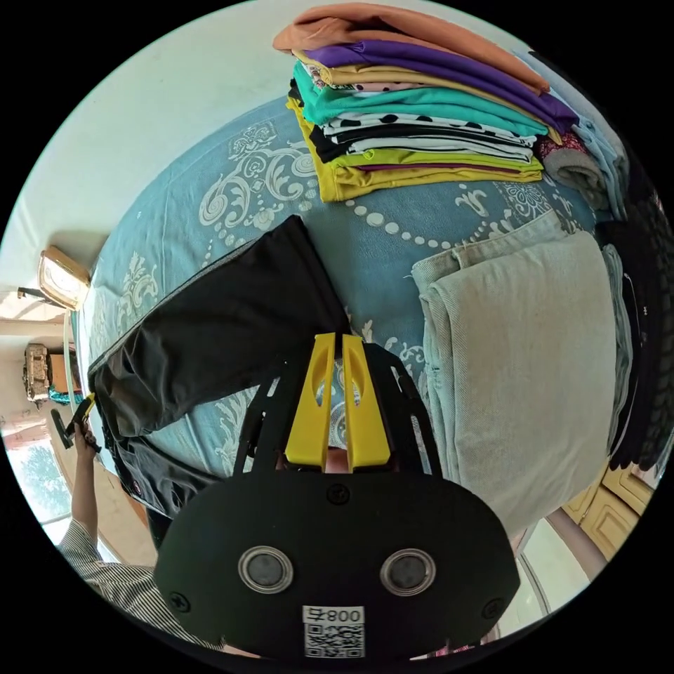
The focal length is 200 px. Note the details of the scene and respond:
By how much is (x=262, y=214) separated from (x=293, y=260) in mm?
106

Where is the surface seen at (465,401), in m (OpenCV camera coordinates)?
(0.117, 0.053, 0.158)

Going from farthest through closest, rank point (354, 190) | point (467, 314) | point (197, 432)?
point (197, 432), point (354, 190), point (467, 314)

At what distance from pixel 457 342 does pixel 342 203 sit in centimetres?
21.9

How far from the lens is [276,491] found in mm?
44

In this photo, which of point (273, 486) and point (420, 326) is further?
point (420, 326)

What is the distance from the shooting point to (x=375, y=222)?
21.5 cm

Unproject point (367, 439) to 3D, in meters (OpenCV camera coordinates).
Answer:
(0.010, 0.034, 0.066)

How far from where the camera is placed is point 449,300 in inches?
5.43

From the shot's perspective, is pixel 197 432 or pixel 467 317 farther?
pixel 197 432

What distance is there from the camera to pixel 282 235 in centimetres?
22.4

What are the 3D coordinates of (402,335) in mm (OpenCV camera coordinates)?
(70, -11, 211)

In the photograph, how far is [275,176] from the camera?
0.237 meters

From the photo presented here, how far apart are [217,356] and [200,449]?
193 millimetres

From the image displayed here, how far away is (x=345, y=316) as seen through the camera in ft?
0.720

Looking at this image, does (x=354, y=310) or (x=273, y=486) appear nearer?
(x=273, y=486)

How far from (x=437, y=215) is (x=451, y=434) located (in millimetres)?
259

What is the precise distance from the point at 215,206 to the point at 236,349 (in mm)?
267

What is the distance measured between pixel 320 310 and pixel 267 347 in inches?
3.11

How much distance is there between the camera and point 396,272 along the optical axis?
211mm

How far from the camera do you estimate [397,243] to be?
0.211 m

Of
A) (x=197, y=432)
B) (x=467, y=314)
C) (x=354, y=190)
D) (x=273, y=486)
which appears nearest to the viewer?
(x=273, y=486)

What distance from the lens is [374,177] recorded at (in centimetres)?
19.3
